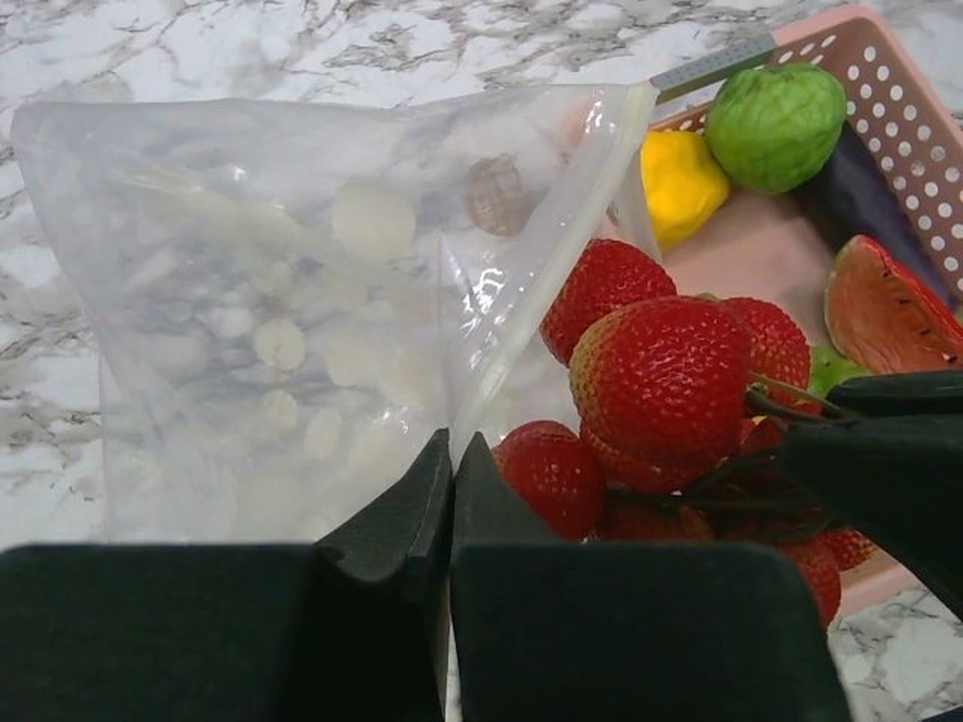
**Question:** how wide would u say the round green fruit at column 774, row 121 is
Reply in plain English.
**Answer:** To grasp the round green fruit at column 774, row 121, the gripper must open about 2.8 in.

**Question:** Could you work out the distance between the basket at column 757, row 248 and the round green fruit at column 774, row 121? Reply in plain English.
**Answer:** The round green fruit at column 774, row 121 lies at a distance from the basket at column 757, row 248 of about 4.2 in.

**Question:** Of the basket at column 757, row 248 and the round green fruit at column 774, row 121, which lies nearer to the camera? Reply in plain English.
**Answer:** Comparing how far the basket at column 757, row 248 and the round green fruit at column 774, row 121 are from the camera, the nearer is the round green fruit.

